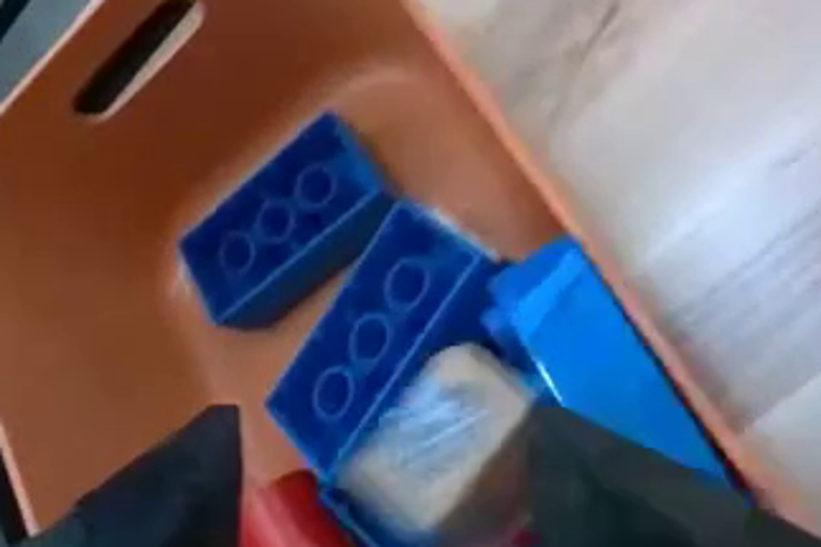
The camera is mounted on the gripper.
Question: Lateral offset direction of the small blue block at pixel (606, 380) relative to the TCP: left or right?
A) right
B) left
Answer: A

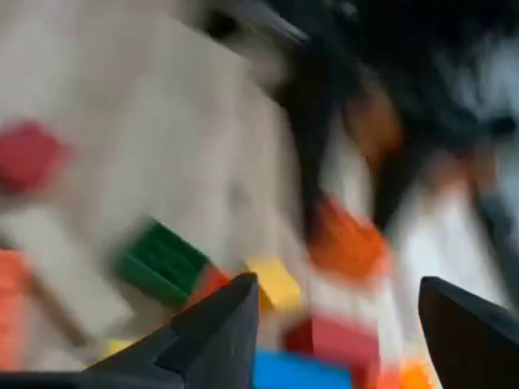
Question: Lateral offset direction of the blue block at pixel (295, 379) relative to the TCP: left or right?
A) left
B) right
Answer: A

